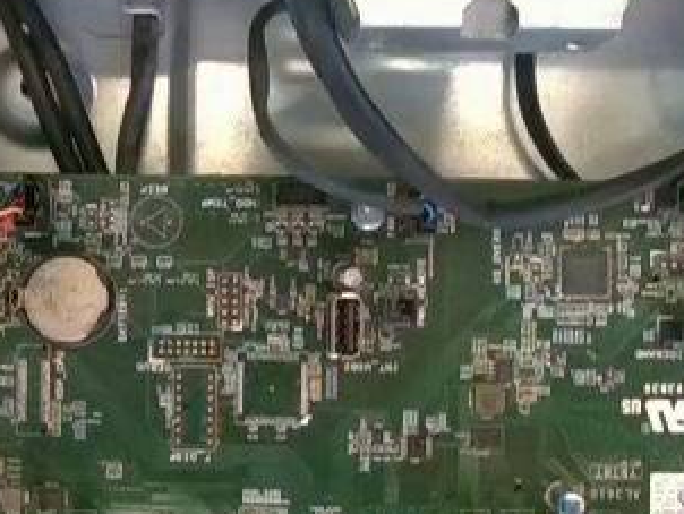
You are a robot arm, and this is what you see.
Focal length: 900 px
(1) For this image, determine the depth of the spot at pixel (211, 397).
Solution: Approximately 211 mm.
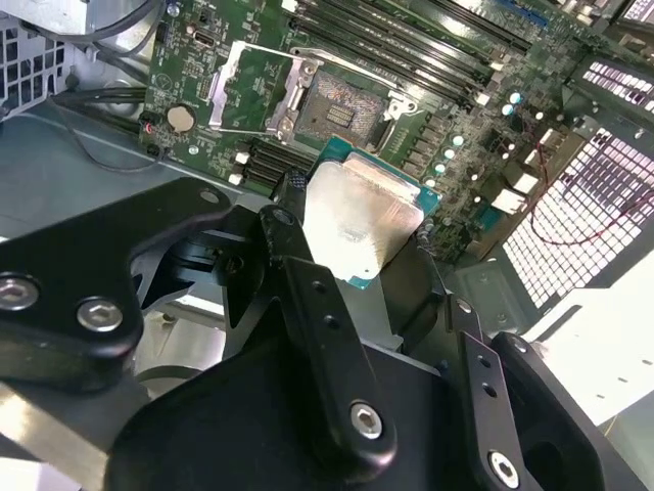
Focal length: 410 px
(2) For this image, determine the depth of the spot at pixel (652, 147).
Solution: Approximately 234 mm.
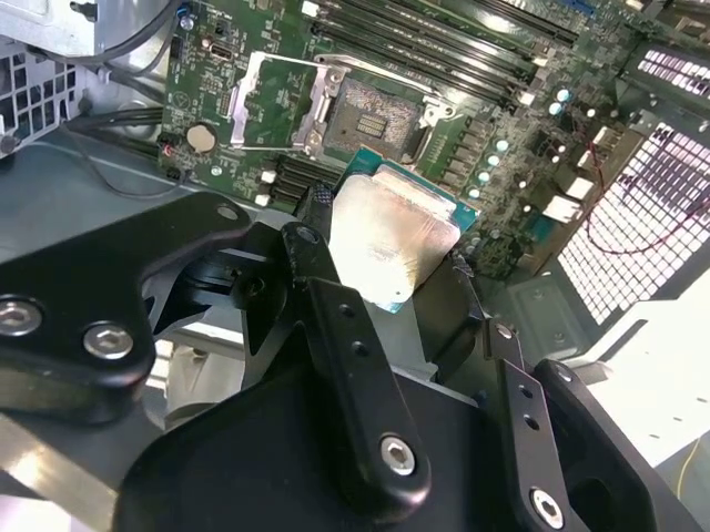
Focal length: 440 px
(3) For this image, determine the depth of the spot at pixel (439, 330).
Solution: Approximately 132 mm.
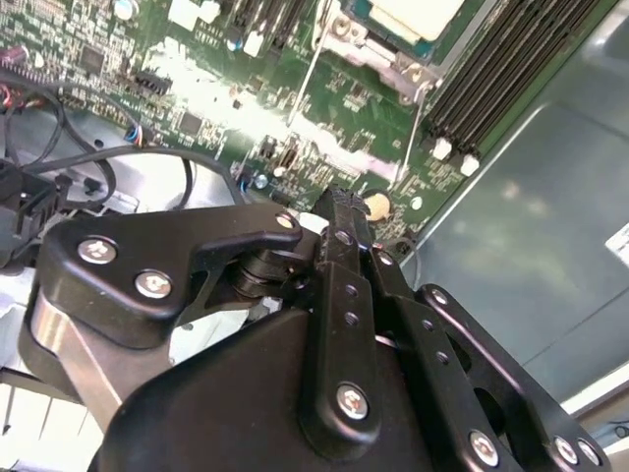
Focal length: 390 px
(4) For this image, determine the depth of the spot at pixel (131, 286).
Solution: Approximately 66 mm.
